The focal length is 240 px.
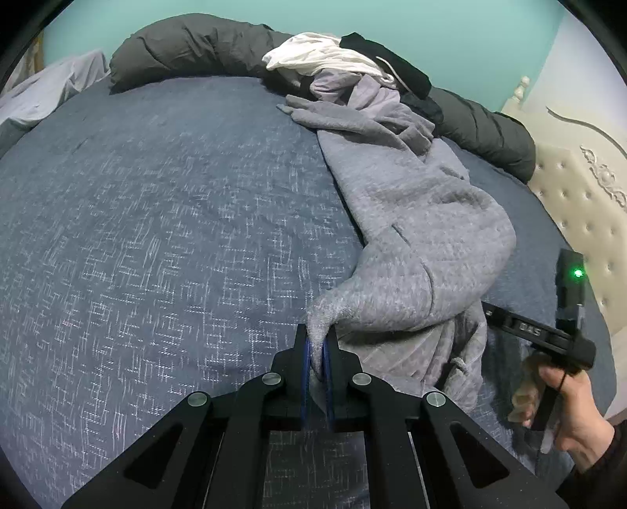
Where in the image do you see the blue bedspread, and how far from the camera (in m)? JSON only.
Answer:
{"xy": [156, 234], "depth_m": 0.183}

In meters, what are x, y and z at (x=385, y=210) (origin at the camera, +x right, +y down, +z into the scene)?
(0.079, -0.062, 0.253)

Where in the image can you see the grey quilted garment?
[411,234]

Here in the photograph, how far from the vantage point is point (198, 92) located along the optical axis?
1.294 feet

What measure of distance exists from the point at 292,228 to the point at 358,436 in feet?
0.647

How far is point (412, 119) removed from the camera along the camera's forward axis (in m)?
0.366

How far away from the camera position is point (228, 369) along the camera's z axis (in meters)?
0.148

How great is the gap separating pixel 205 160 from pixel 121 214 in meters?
0.129

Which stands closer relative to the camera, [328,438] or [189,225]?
[328,438]

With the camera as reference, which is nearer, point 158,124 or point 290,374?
point 290,374

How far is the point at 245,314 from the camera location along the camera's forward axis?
0.174m

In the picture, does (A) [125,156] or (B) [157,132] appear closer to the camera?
(A) [125,156]

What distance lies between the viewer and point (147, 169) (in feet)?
0.738

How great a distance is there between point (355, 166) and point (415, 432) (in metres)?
0.315

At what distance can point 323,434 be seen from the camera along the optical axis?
0.142m

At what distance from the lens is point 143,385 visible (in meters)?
0.116

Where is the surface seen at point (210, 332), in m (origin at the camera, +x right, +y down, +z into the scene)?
(-0.074, 0.047, 0.158)

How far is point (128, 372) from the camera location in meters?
0.116

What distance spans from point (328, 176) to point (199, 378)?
281 millimetres
